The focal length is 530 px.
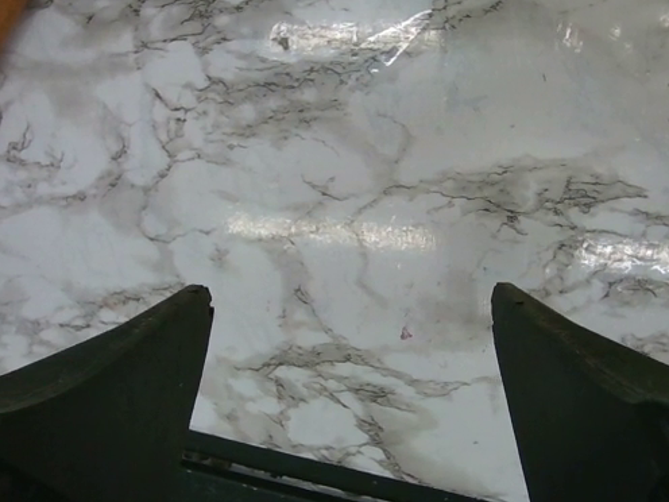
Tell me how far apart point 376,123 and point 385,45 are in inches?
1.63

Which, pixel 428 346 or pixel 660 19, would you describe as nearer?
pixel 660 19

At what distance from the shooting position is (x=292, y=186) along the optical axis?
1.046 feet

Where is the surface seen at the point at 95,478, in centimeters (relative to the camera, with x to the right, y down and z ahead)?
(-3.9, 3.7, 9.1)

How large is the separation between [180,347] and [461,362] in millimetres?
223

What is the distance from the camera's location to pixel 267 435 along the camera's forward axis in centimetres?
38.5

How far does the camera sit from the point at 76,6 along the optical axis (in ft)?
1.09

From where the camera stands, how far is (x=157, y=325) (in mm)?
116

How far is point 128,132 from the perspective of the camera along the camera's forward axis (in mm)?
347

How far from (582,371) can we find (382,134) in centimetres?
22.4

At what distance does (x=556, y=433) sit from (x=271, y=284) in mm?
261

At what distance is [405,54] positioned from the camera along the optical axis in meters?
0.27

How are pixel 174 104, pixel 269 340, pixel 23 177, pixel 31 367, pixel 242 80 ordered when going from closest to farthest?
1. pixel 31 367
2. pixel 242 80
3. pixel 174 104
4. pixel 269 340
5. pixel 23 177

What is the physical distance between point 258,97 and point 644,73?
0.672ft

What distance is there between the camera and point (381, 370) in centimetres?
33.7

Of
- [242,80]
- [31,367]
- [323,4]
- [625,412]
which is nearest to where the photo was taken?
[625,412]

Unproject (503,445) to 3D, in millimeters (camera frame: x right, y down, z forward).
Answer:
(104, 120, 324)

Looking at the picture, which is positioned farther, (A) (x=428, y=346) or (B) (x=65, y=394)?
(A) (x=428, y=346)

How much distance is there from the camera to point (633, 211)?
0.26m

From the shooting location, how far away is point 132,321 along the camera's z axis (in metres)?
0.12

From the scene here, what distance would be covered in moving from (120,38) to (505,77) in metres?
0.23

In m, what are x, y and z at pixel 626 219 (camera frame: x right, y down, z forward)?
(0.150, -0.016, 0.260)

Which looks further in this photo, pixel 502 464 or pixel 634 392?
pixel 502 464
